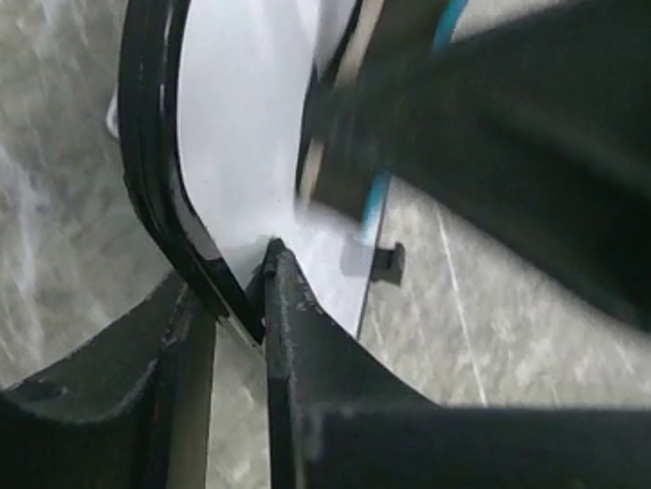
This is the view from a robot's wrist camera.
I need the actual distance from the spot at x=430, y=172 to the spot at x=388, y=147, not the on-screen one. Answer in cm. around 1.0 centimetres
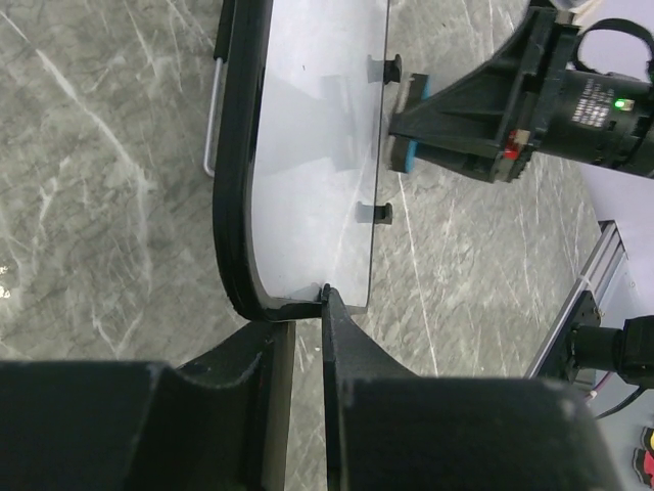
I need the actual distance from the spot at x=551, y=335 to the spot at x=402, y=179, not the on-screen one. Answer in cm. around 36.1 centimetres
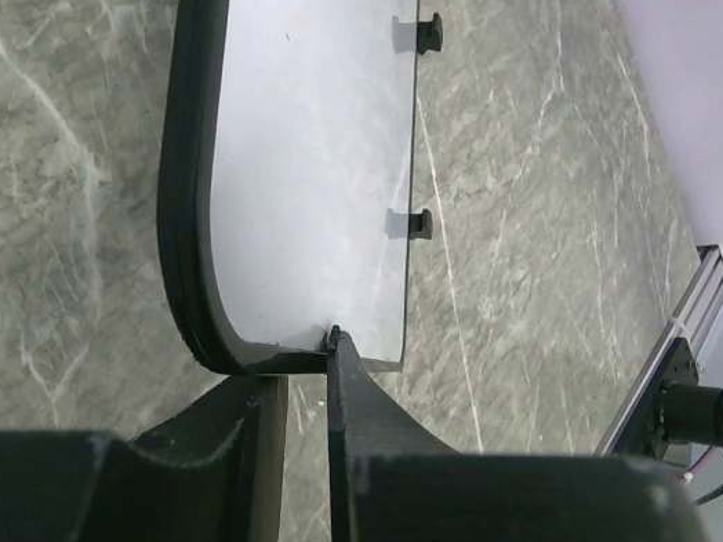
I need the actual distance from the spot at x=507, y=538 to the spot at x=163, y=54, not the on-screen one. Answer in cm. around 31.9 centimetres
